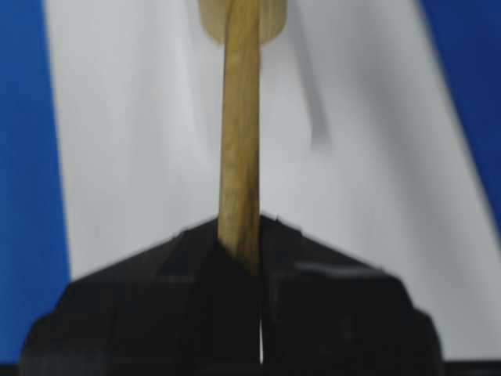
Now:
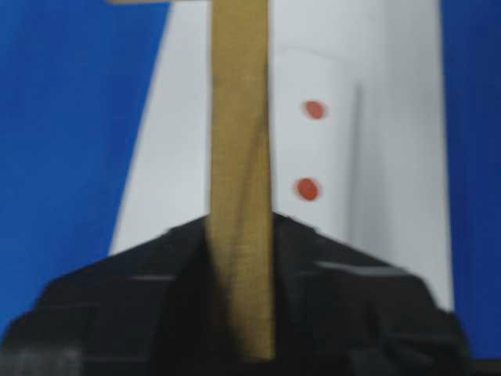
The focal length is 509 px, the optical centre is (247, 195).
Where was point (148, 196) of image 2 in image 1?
[84, 69]
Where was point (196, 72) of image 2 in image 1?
out of view
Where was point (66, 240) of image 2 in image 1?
[22, 135]
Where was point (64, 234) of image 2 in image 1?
[18, 130]
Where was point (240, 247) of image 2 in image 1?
moved
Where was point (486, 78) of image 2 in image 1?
out of view
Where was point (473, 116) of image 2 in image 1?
out of view
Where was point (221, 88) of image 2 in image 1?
moved
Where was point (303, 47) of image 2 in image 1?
out of view
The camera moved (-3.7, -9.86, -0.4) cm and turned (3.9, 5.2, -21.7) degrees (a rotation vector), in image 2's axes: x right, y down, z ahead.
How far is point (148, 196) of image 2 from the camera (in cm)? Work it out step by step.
Same point in image 1: (84, 69)
Lens distortion: small
With the camera's turn undone = (84, 69) rotated by (-3.9, -5.2, 21.7) degrees = (89, 41)
Shift in y = 41 - 196 = -155 px
Pixels from centre = 41 - 195 = -154 px
Depth = (focal length · move down - pixels from centre · move ahead) / shift = (509 · (-9.86) - (-154) · (-0.4)) / (-155) = (-5018.74 - 61.6) / (-155) = -5080.34 / (-155) = 32.8 cm
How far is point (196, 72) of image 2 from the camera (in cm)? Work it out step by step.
Same point in image 1: out of view, so can't triangulate
Depth by eye ≈ 37.5 cm
